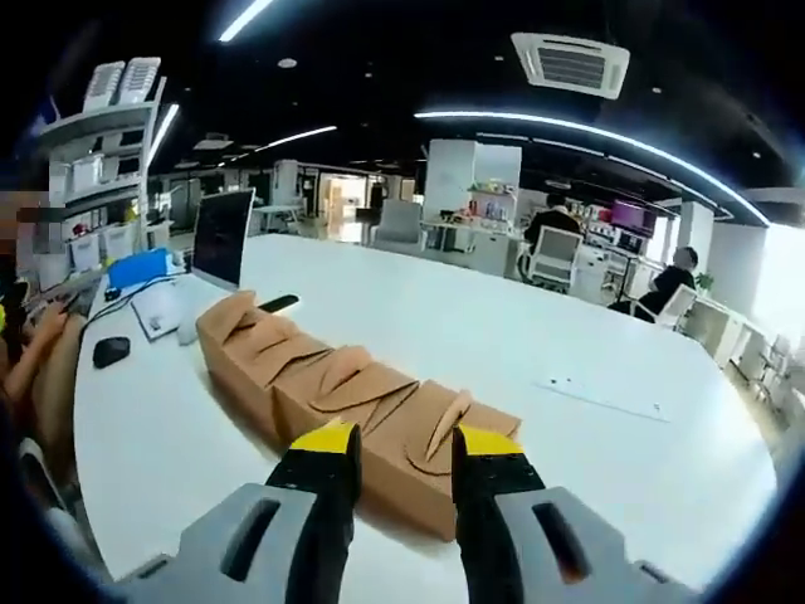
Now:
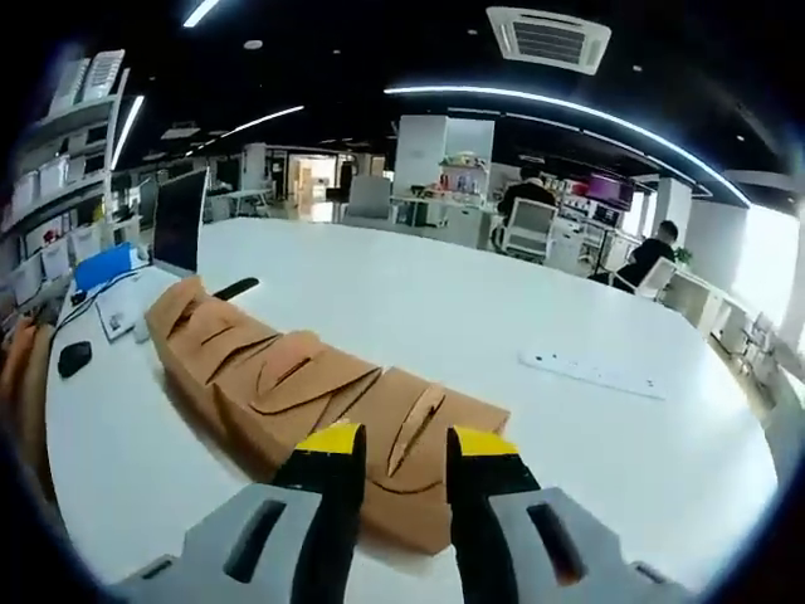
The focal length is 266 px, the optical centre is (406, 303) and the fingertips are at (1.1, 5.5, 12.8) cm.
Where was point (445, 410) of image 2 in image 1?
[468, 416]
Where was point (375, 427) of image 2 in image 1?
[413, 427]
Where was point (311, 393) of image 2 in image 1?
[361, 397]
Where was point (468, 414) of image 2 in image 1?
[485, 420]
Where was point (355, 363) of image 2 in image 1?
[397, 375]
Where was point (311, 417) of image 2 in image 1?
[361, 417]
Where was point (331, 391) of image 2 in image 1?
[378, 397]
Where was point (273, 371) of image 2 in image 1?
[332, 378]
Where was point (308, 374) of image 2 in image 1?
[359, 382]
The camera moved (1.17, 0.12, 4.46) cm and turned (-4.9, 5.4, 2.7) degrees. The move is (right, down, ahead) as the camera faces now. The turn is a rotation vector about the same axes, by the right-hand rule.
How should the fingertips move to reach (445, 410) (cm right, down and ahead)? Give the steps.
Match in image 1: (468, 416)
Lens distortion: too large to triangulate
Estimated depth ≈ 15.9 cm
Right of the camera ≈ 2.5 cm
Down from the camera ≈ 6.9 cm
Offset = (right, down, depth) - fingertips = (2.5, 6.9, 15.9) - (1.1, 5.5, 12.8) = (1.4, 1.4, 3.1) cm
Between the fingers? no
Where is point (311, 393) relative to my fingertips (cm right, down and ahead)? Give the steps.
Match in image 1: (361, 397)
Lens distortion: too large to triangulate
Estimated depth ≈ 16.0 cm
Right of the camera ≈ -6.3 cm
Down from the camera ≈ 5.9 cm
Offset = (right, down, depth) - fingertips = (-6.3, 5.9, 16.0) - (1.1, 5.5, 12.8) = (-7.4, 0.4, 3.2) cm
Between the fingers? no
